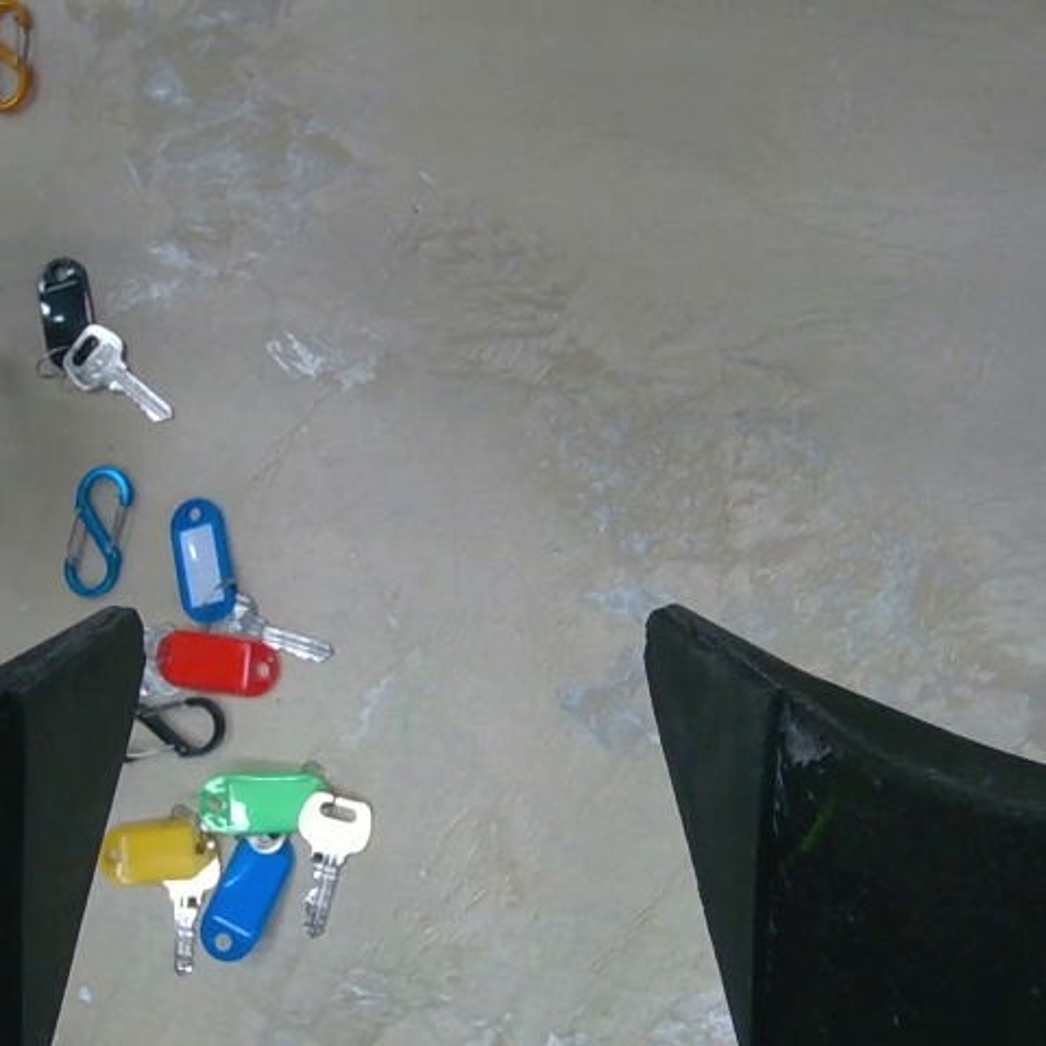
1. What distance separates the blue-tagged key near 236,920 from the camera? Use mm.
308 mm
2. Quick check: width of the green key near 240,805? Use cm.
2.2 cm
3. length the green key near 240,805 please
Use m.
0.040 m
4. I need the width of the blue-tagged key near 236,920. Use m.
0.021 m
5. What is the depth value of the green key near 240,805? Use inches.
12.3 in
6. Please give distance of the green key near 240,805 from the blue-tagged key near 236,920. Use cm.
4.1 cm
